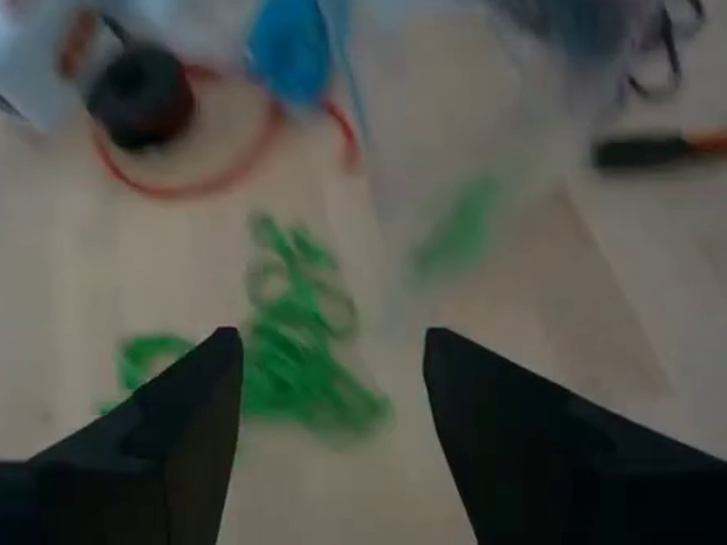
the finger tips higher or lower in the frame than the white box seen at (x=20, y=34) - lower
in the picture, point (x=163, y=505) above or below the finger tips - below
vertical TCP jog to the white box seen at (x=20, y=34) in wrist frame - up by 0.075 meters
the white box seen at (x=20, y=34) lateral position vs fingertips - left by 0.183 meters
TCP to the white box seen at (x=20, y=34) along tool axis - 0.261 meters
